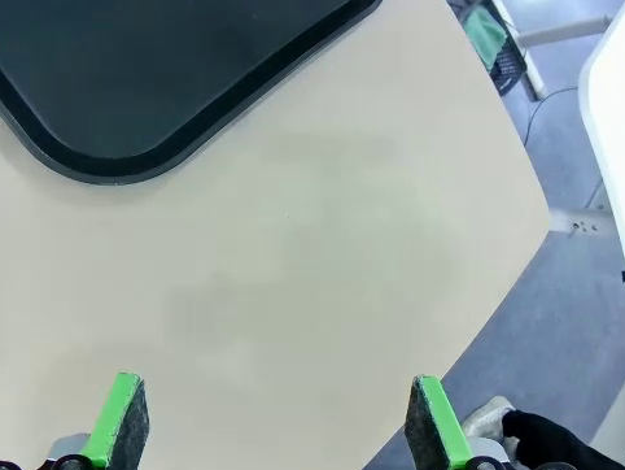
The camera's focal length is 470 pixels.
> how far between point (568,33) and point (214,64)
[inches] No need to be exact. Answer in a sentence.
Point (568,33) and point (214,64) sit about 60 in from each other.
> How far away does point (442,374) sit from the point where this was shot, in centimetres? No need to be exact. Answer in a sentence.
From the viewpoint of this photo, point (442,374) is 36 cm away.
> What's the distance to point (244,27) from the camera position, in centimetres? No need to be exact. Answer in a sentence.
Point (244,27) lies at roughly 25 cm from the camera.
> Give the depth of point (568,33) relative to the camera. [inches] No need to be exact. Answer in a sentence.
In camera coordinates, point (568,33) has a depth of 51 in.
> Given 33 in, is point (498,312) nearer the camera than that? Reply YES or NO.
NO
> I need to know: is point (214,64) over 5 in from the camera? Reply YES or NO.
YES
